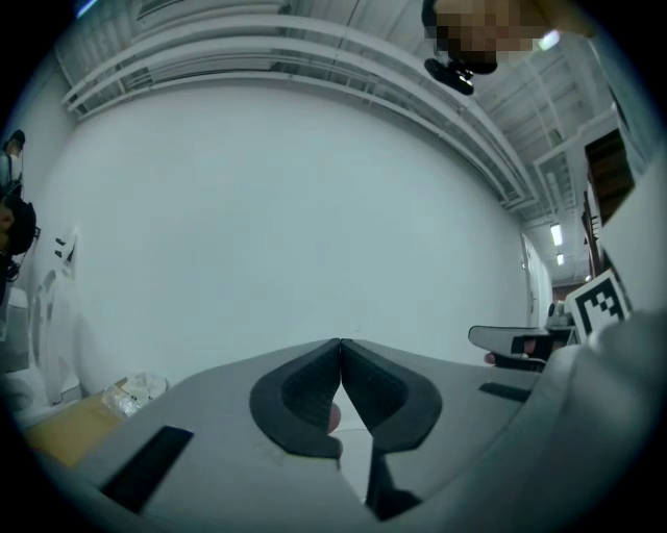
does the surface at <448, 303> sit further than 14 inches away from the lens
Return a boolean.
true
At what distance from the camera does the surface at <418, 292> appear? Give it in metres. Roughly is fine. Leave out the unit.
0.70
